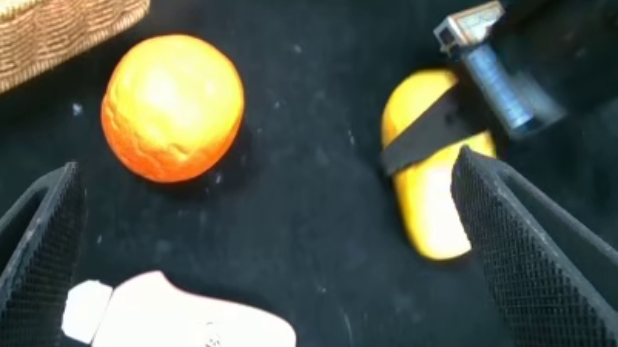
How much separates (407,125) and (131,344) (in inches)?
7.96

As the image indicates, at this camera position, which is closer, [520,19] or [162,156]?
[162,156]

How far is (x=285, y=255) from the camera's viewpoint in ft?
0.966

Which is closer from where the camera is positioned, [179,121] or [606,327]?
[606,327]

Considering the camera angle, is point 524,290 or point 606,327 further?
point 524,290

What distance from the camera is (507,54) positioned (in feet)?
0.842

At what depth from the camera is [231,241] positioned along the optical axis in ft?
0.928

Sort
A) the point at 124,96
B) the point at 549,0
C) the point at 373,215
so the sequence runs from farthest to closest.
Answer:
the point at 373,215
the point at 549,0
the point at 124,96

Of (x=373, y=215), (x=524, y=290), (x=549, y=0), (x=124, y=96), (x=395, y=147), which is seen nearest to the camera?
(x=524, y=290)

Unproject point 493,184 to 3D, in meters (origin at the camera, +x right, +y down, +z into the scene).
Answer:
(0.039, 0.002, 0.115)

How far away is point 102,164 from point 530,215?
22.5 cm

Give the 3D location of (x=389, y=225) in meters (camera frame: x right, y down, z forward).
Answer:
(0.050, 0.034, 0.334)

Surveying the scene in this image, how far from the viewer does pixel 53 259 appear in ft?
0.297

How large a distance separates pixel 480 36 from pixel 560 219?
0.343 metres

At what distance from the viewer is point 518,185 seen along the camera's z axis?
0.114m

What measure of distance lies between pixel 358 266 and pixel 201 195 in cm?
10.6

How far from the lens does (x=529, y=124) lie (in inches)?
9.83

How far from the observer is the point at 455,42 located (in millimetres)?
410

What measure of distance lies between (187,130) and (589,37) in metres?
0.182

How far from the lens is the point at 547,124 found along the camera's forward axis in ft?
0.845

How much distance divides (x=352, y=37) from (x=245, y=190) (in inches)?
6.09

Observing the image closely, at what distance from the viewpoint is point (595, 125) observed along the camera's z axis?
0.461m

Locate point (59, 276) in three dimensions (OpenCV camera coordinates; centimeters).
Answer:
(-5.0, 2.1, 9.3)
